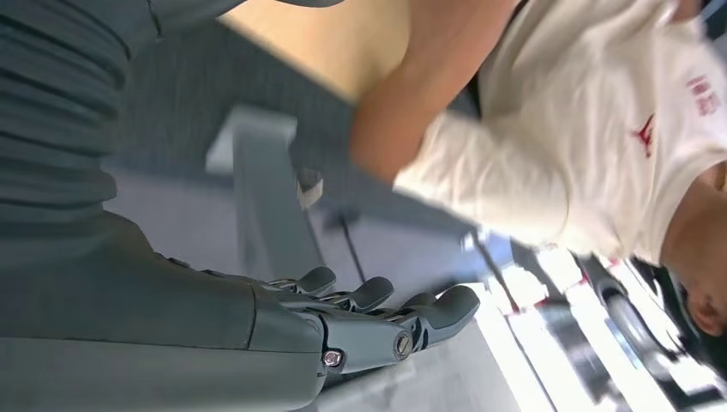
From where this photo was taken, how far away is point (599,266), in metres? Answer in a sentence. The camera is separated from point (599,266) by 1.623 metres.
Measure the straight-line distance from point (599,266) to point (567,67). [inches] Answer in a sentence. The distance of point (599,266) from point (567,67) is about 54.6 inches.
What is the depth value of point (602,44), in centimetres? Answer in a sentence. In this image, the depth of point (602,44) is roughly 55.3 centimetres.
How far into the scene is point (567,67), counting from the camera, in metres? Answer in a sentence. The camera is separated from point (567,67) by 0.549 metres.
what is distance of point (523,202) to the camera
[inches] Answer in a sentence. The depth of point (523,202) is 20.1 inches.
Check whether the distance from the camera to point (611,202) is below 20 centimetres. no
